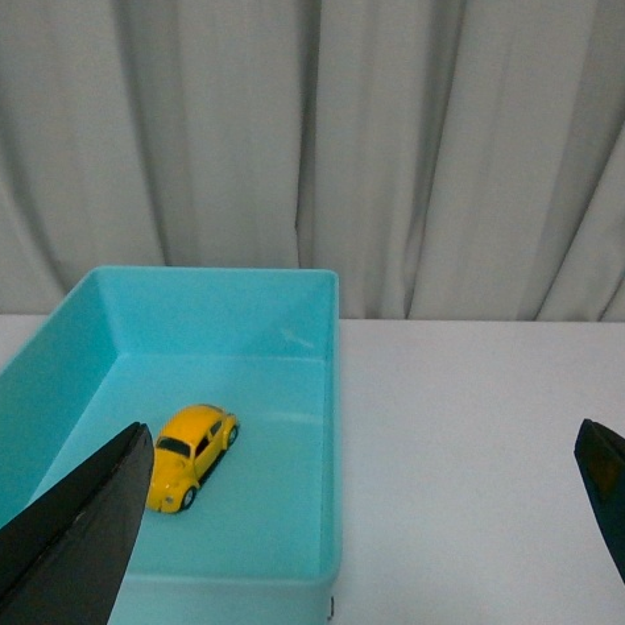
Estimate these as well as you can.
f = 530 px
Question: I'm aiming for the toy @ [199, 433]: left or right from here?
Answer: left

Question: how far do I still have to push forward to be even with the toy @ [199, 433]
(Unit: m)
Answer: 0.205

